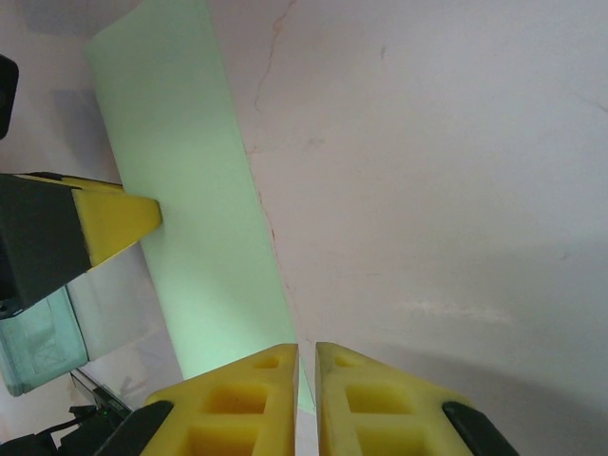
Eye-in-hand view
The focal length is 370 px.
- How much greater is the camera distance to pixel (235, 205) than to pixel (477, 113)?
A. 6.4 in
B. 3.1 in
- B
- Figure out the depth difference between pixel (47, 389) and the closer pixel (234, 28)
A. 5.7 in
B. 21.3 in
C. 11.0 in
- B
- is pixel (369, 142) further away than 3 in from cam
A. Yes
B. No
- A
- Which is the more distant of pixel (398, 394) and pixel (557, 406)?
A. pixel (398, 394)
B. pixel (557, 406)
- B
